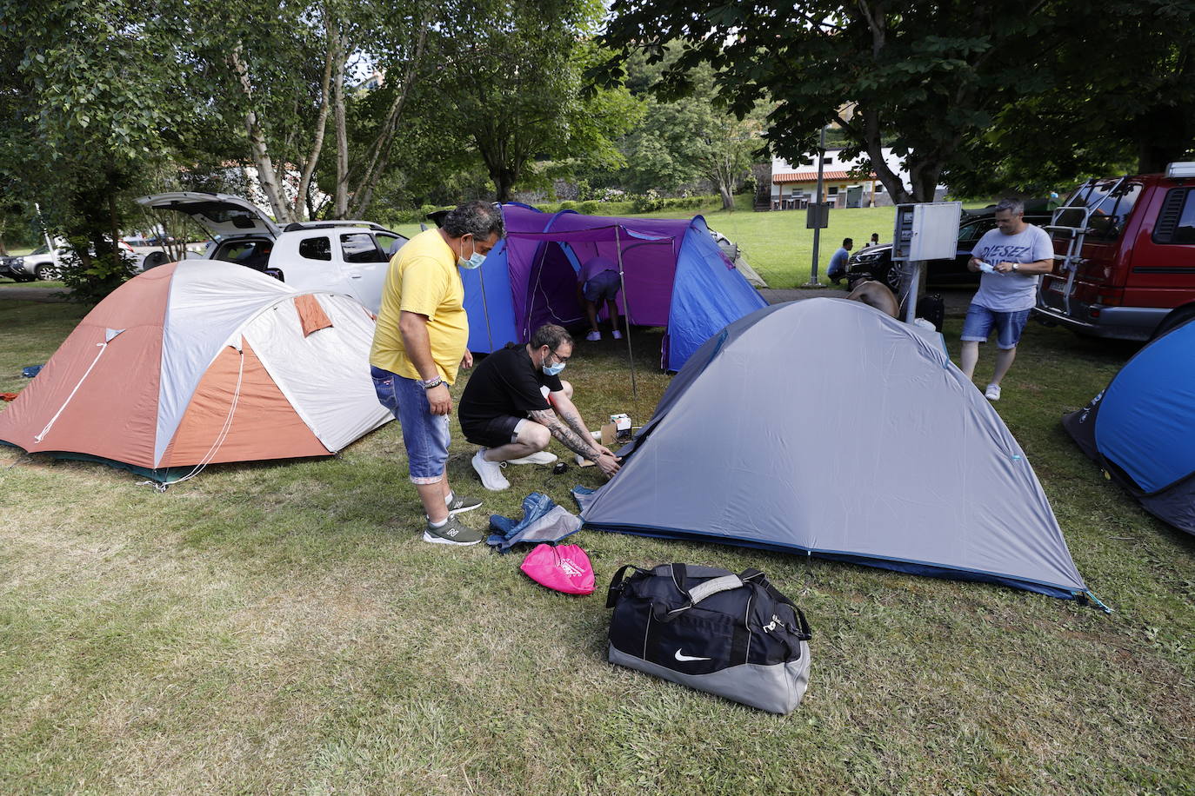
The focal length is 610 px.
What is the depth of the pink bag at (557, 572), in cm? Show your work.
Edges: (520, 569), (592, 569)
Actual size: about 37.3 cm
Apparent size = 592 - 520 = 72 px
Distance from the camera = focal length * actual size / apparent size = 610 * 37.3 / 72 = 316.0 cm
